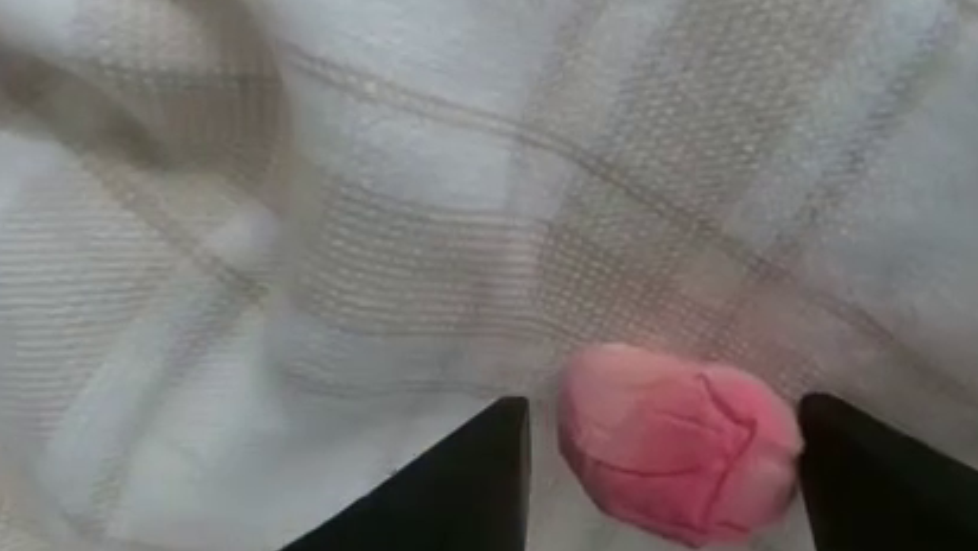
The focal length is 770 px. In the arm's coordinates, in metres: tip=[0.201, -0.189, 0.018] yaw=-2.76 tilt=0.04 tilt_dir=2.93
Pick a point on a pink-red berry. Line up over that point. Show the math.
Pink-red berry: pixel (677, 452)
Where the gripper would land: (675, 426)
Error right in the picture ≈ -0.001 m
Error up in the picture ≈ 0.005 m, after correcting for the viewing angle (in raw pixels, the point is below the landing spot)
Picture right, in the arm's axes = (cos(yaw), sin(yaw)) = (cos(-2.76), sin(-2.76)) = (-0.928, -0.372)
Picture up, in the arm's axes = (-sin(yaw), cos(yaw)) = (0.372, -0.928)
Move = error right * picture right + error up * picture up = -0.001 * (-0.928, -0.372) + 0.005 * (0.372, -0.928) = (0.003, -0.004) m
Target = tip + move = (0.201, -0.189) + (0.003, -0.004) = (0.204, -0.193) m
Distance to move = sqrt(0.003^2 + (-0.004)^2) = 0.005 m
Lined up before the move (within 0.02 m)? 0.005 < 0.02, so yes
